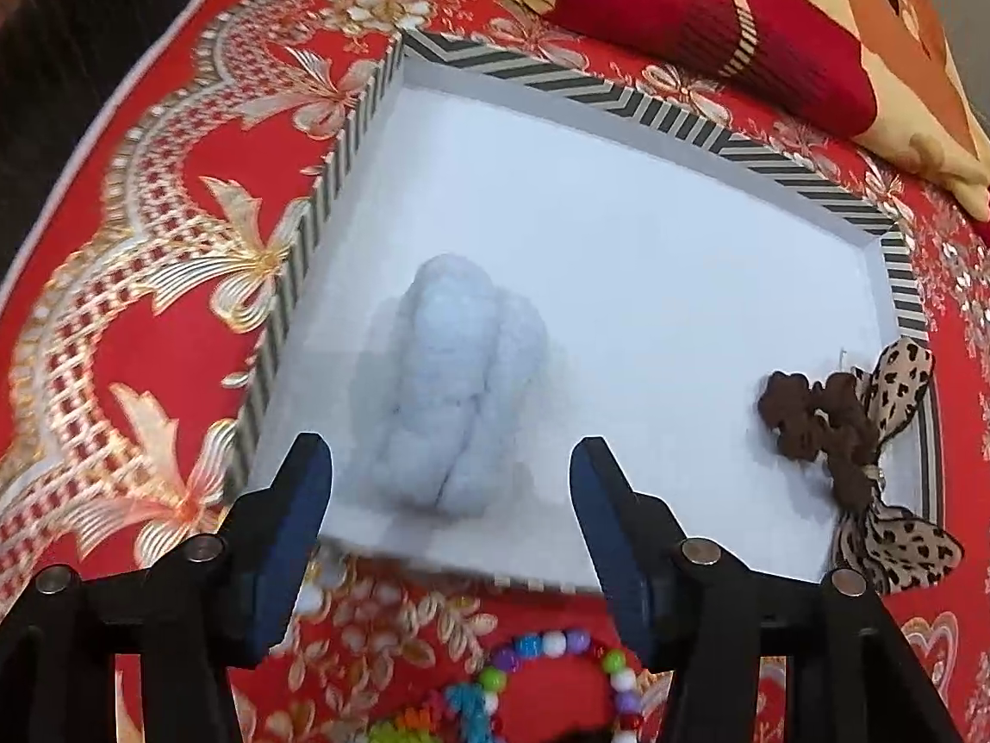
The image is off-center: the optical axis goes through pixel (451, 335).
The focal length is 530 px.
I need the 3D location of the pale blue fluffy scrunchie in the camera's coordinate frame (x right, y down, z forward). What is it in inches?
(0.1, 0.7, 6.2)
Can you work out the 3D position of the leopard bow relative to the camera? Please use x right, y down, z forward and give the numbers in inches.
(6.9, 1.8, 7.8)
